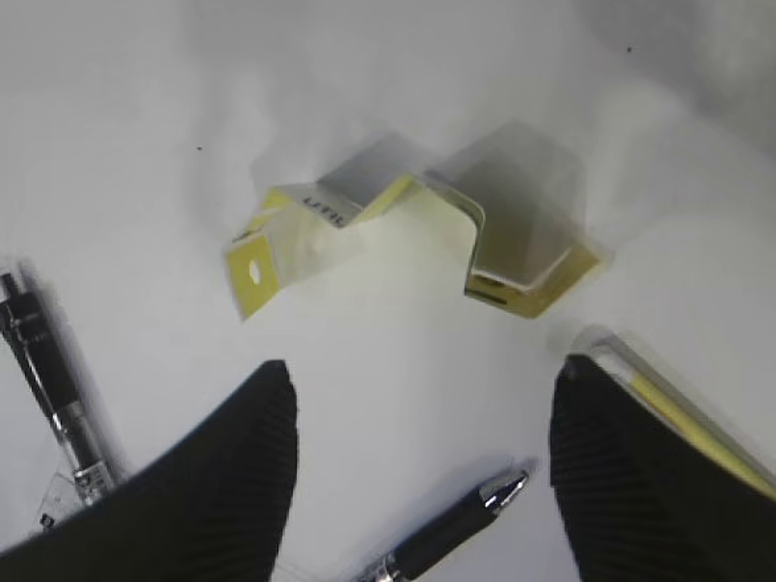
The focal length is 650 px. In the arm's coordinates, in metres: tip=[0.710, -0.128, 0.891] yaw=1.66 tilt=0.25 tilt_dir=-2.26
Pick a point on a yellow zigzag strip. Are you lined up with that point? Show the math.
Yellow zigzag strip: at (517, 297)
Where the gripper would land: (464, 246)
Offset right in the image ≈ 0.018 m
Offset up in the image ≈ -0.010 m
Image right, in the arm's axes = (cos(yaw), sin(yaw)) = (cos(1.66), sin(1.66)) = (-0.089, 0.996)
Image up, in the arm's axes = (-sin(yaw), cos(yaw)) = (-0.996, -0.089)
Move = offset right × image right + offset up × image up = 0.018 × (-0.089, 0.996) + (-0.010) × (-0.996, -0.089) = (0.008, 0.019) m
Goal = tip + move = (0.710, -0.128) + (0.008, 0.019) = (0.718, -0.109) m
Length of the move = √(0.008² + 0.019²) = 0.021 m
Lined up (within 0.02 m)? 0.021 ≥ 0.02, so no
